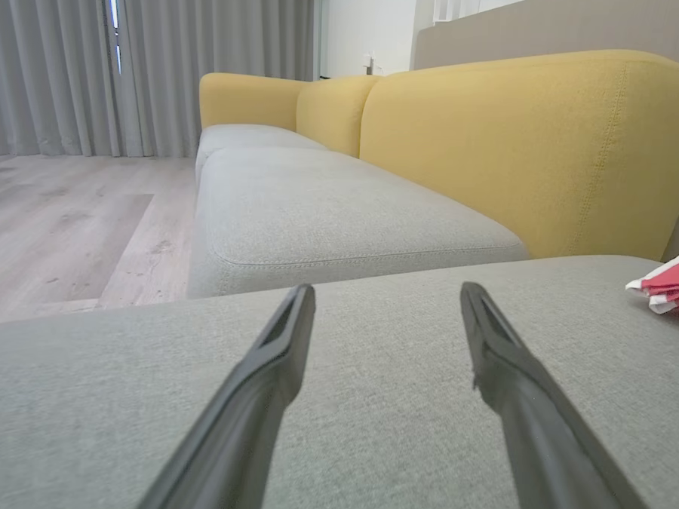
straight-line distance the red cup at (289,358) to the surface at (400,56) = red cup not found
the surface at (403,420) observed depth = 0.18 m
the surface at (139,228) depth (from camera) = 1.55 m
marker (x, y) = not found
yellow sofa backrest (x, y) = (529,151)
